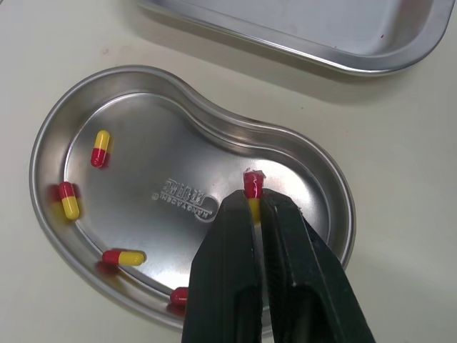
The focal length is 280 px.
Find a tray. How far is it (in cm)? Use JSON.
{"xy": [176, 142], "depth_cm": 16.5}
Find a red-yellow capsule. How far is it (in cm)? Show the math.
Position in the image: (66, 187)
Opposite edges: (64, 182), (74, 219)
Size in pixels = √((74 - 64)² + (219 - 182)²) = 38 px
Physical size ≈ 2.2 cm
Distance = focal length × physical size / size in pixels = 280 × 2.2 / 38 = 16.2 cm
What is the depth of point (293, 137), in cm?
13.5
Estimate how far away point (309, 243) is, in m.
0.07
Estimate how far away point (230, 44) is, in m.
0.18
